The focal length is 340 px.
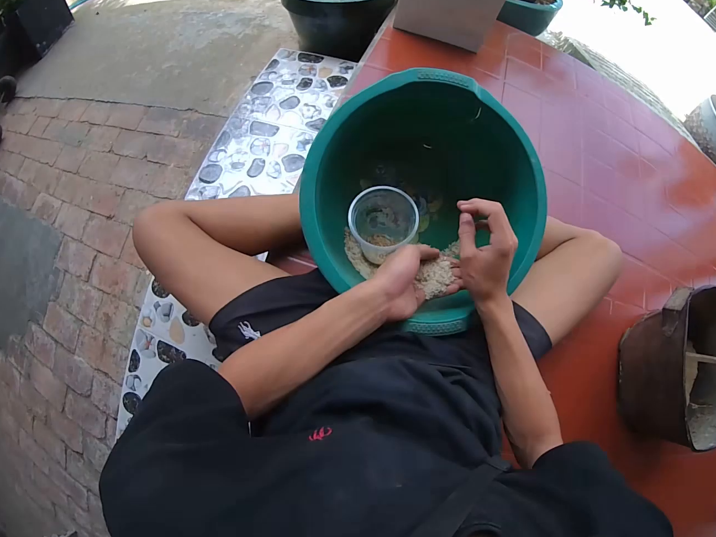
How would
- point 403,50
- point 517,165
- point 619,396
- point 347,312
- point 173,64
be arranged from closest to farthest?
point 347,312
point 517,165
point 619,396
point 403,50
point 173,64

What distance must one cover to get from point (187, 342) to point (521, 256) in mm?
693

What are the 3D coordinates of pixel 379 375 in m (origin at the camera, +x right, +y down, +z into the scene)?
(0.021, 0.117, 0.358)

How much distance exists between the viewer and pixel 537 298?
47.5 centimetres

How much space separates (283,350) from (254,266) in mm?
175

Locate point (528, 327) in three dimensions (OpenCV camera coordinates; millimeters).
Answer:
(254, 91, 459)

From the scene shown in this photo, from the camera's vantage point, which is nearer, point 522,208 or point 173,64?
point 522,208

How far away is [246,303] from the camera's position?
460mm

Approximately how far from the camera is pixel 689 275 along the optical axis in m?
0.67

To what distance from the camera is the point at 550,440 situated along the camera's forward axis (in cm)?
35.6

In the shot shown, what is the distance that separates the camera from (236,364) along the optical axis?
377 mm

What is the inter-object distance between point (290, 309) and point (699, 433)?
88.9cm

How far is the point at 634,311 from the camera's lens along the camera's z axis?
587 millimetres

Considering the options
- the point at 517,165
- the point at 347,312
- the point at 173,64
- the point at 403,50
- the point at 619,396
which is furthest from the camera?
the point at 173,64

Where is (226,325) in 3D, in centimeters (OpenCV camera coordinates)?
(-18.8, 7.9, 45.3)

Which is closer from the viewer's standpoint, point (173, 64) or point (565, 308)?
point (565, 308)

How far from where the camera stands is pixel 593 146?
28.13 inches

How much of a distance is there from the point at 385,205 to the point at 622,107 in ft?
3.06

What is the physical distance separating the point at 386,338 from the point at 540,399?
0.23 metres

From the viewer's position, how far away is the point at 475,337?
45.4cm

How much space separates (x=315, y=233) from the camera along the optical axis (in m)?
0.41

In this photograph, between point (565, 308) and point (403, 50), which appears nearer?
point (565, 308)

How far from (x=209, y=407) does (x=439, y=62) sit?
0.91m
